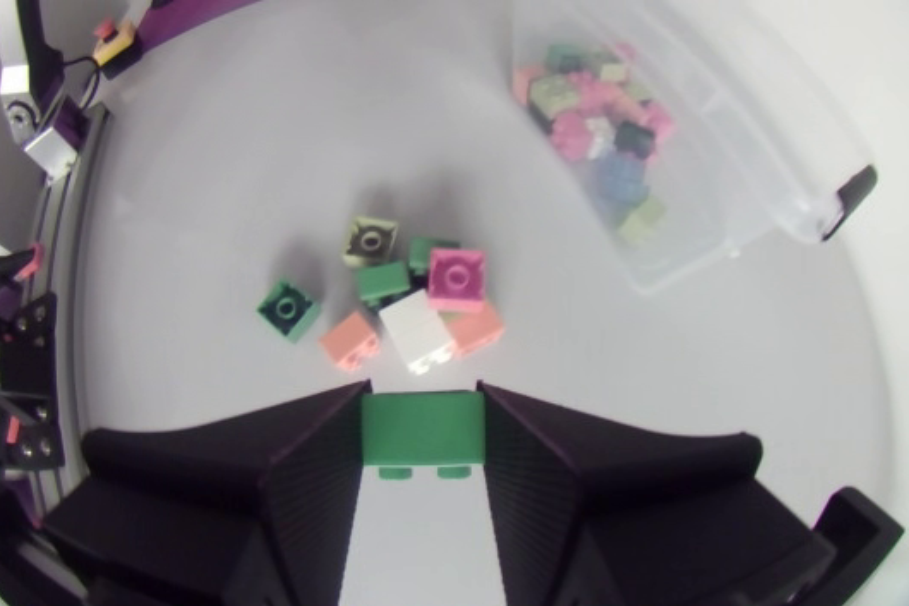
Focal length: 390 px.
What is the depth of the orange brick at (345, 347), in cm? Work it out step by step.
Actual size: about 3.1 cm
Edge pixels: (331, 359), (371, 327)
Size in pixels = sqrt((371 - 331)^2 + (359 - 327)^2) = 51 px
Distance from the camera = focal length * actual size / size in pixels = 390 * 3.1 / 51 = 23.7 cm
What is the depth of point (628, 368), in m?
0.252
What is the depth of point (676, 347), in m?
0.256
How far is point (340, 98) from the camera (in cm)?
34.1
